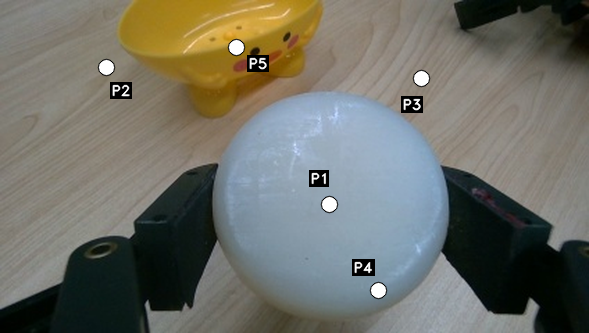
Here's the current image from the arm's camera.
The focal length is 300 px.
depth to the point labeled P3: 223 mm
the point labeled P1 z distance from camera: 77 mm
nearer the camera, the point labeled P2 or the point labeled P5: the point labeled P5
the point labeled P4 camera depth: 71 mm
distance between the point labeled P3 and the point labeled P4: 194 mm
